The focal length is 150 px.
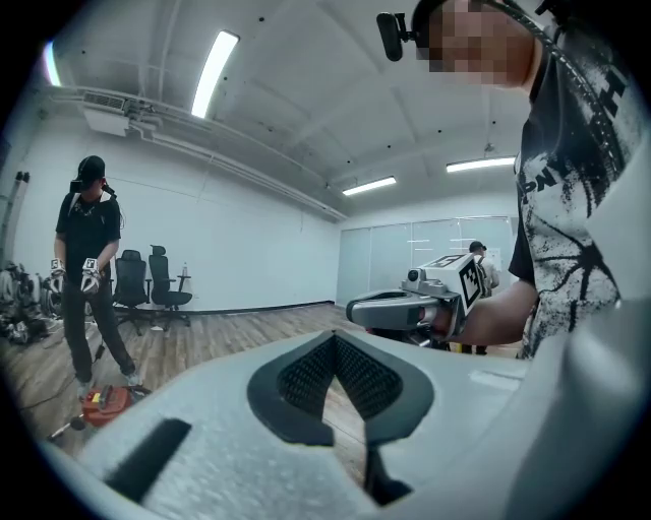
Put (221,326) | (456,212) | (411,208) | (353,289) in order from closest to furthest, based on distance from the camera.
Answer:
(221,326) → (456,212) → (411,208) → (353,289)

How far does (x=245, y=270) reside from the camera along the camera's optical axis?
2990 millimetres

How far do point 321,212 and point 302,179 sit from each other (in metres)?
1.23

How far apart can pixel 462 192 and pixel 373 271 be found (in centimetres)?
297.5

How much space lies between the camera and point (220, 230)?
261.0cm

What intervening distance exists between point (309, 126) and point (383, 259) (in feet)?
11.60

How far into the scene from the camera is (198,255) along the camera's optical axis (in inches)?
91.32

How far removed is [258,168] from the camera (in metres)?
2.75

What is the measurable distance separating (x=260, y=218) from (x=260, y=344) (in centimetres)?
258.6

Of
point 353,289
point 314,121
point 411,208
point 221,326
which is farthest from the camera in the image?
point 353,289

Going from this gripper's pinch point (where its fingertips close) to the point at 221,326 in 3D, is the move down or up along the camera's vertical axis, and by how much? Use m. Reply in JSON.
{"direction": "down", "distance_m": 1.081}

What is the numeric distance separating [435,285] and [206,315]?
3451mm

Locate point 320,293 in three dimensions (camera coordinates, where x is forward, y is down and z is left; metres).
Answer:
(4.554, 1.087, 0.283)

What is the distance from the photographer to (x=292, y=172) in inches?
134.53

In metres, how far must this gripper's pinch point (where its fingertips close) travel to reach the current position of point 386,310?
0.06

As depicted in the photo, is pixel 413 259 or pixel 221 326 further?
pixel 413 259

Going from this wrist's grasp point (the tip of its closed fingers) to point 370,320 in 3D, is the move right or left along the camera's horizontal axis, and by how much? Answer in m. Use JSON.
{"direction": "right", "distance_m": 0.034}

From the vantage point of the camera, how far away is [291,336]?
2213 mm

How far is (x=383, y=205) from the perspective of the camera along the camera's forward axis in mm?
4092

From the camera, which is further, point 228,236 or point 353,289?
point 353,289

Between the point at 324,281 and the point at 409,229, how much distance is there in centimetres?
281.3

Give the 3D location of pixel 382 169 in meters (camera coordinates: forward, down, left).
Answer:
(3.435, -2.214, -1.317)

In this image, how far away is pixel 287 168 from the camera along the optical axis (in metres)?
3.29

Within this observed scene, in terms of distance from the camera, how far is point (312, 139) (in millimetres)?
2882

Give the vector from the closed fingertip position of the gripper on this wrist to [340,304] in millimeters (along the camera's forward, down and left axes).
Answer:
(4562, 1422, -302)

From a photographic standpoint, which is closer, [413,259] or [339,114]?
[339,114]

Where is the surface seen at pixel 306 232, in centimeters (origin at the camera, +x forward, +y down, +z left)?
(419.8, -70.0, 65.6)
